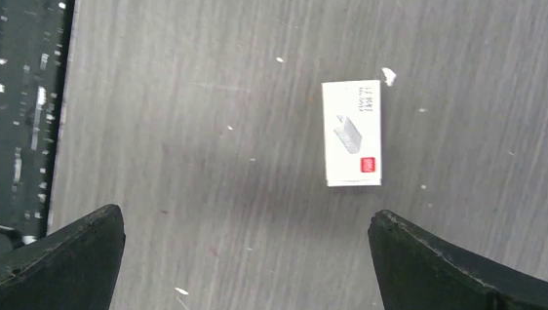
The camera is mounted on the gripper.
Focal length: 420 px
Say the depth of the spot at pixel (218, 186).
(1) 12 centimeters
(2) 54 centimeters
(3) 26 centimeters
(3) 26 centimeters
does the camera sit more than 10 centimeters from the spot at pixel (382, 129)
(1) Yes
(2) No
(1) Yes
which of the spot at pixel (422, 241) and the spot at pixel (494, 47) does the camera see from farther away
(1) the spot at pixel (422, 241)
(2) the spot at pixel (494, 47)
(2) the spot at pixel (494, 47)
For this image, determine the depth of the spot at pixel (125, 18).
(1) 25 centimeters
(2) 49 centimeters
(1) 25 centimeters
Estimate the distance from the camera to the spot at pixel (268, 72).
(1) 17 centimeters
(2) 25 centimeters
(2) 25 centimeters
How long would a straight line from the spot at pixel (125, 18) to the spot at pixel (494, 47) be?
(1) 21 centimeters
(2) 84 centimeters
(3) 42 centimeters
(1) 21 centimeters
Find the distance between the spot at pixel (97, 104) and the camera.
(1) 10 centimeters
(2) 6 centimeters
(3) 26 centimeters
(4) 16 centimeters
(3) 26 centimeters
